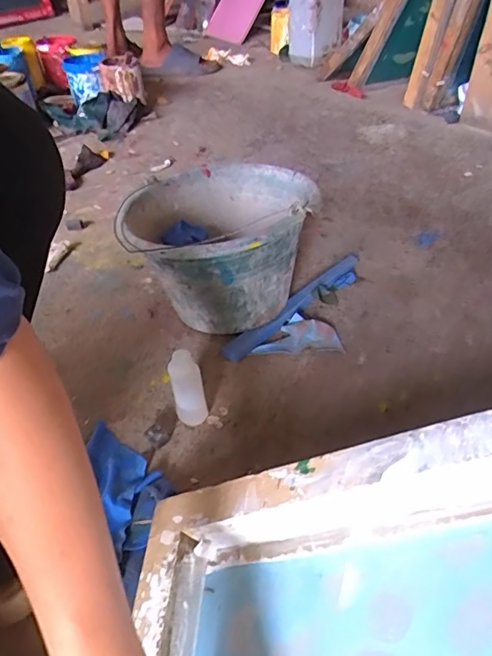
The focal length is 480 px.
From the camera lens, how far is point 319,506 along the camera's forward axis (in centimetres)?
35.9

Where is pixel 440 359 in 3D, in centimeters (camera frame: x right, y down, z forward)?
(24.8, 4.0, 60.8)

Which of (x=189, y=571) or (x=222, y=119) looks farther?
(x=222, y=119)

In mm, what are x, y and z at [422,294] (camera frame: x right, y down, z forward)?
(256, -48, 696)

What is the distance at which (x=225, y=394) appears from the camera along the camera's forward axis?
0.570 metres

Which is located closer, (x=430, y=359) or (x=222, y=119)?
(x=430, y=359)

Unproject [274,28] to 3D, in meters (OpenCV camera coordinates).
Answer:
(0.106, -1.094, 1.745)

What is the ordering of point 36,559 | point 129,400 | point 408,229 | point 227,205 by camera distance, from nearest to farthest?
point 36,559
point 129,400
point 227,205
point 408,229

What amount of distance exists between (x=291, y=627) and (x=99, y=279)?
0.578m

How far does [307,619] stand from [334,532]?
0.061 metres

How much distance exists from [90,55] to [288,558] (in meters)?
1.483

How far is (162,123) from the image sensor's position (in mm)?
1243

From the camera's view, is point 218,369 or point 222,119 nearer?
point 218,369

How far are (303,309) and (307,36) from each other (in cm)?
125.5

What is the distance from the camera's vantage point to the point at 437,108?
4.240ft

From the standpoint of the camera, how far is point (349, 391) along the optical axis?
582 millimetres

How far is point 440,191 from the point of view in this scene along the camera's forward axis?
95.0 cm

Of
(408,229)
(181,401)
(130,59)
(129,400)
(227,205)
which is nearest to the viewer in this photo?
(181,401)

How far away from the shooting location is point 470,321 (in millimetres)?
658

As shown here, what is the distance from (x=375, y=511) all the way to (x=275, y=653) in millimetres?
119

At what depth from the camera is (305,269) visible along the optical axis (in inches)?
28.99

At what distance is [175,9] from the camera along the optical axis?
7.097 feet

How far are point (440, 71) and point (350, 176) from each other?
0.495 m
